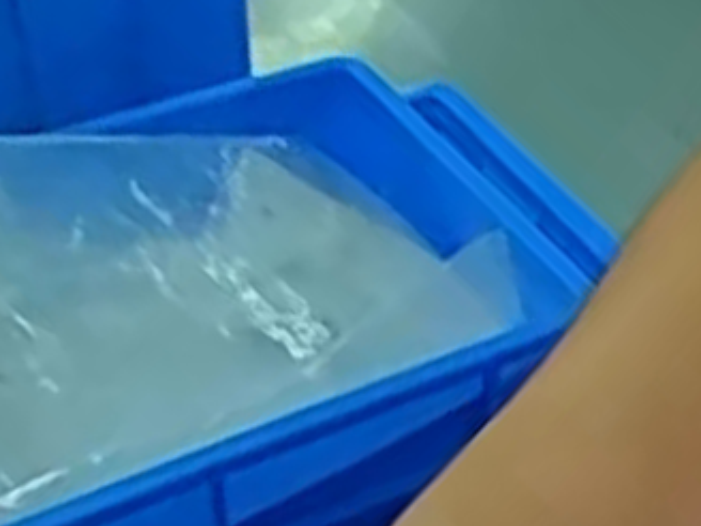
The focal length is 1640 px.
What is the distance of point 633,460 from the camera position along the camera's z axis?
1.202 ft

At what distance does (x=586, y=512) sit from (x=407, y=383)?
0.433 meters

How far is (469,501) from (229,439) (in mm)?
409

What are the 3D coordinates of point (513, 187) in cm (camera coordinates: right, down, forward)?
(10.0, -4.6, 100.3)

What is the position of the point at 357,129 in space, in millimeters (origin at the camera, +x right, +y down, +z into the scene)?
(5, -80, 1001)

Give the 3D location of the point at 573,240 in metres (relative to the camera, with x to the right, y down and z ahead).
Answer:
(0.135, -0.014, 0.987)

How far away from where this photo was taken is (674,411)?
1.243 feet

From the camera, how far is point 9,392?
81.7 cm

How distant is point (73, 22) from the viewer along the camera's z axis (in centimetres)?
124.2

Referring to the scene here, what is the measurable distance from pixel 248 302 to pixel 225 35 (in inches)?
18.40

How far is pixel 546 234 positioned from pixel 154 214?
0.759 feet

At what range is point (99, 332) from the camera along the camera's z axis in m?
0.857

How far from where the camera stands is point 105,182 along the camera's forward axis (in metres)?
0.922

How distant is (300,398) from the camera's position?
0.761m

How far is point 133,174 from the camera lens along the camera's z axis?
930mm

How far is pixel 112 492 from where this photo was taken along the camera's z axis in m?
0.730
